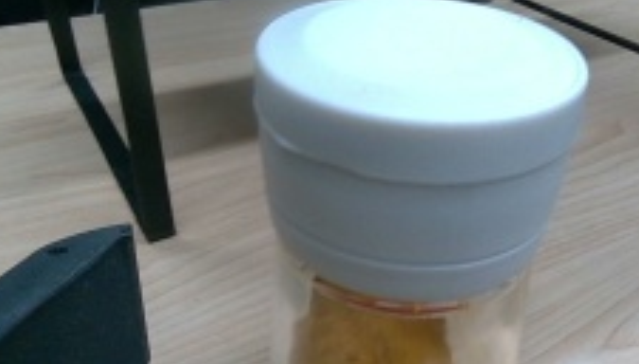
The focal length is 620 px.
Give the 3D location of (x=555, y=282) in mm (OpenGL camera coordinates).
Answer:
(91, -39, -230)

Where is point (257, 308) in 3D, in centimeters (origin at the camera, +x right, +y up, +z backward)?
(-2.2, -4.5, -21.9)

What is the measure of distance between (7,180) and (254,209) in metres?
0.108

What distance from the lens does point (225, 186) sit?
0.280 metres

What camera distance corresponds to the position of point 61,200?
268 millimetres

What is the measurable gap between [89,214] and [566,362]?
0.634 ft

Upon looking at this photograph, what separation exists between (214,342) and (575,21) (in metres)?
0.400

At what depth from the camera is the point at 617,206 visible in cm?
27.1

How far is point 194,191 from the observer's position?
0.909 feet

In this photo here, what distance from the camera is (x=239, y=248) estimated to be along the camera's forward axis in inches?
9.69

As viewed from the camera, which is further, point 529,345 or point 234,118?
point 234,118

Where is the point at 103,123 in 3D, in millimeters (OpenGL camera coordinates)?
(-106, 28, -316)

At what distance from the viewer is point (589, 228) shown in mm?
258

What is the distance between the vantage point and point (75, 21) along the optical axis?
17.21 inches

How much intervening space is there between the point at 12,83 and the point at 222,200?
160 mm

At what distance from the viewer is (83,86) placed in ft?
1.152

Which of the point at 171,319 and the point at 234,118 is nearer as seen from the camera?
the point at 171,319

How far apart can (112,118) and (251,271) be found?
0.140 m

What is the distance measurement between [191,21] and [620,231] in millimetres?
321

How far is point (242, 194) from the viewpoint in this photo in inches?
10.83
